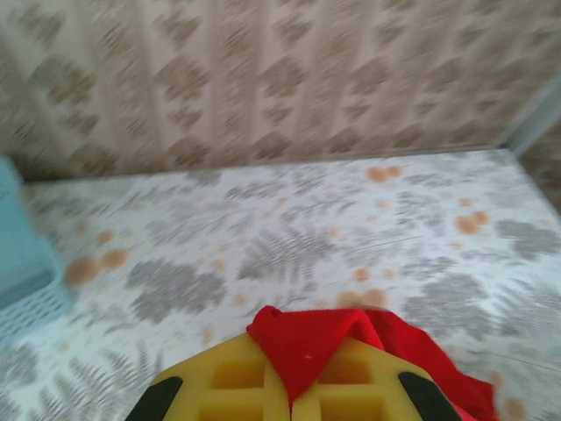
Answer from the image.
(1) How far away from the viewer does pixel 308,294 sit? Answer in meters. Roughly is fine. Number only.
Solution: 0.48
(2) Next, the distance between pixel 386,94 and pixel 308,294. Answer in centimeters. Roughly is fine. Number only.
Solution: 35
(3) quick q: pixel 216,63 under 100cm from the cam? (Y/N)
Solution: Y
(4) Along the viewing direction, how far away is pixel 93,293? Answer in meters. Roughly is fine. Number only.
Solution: 0.43
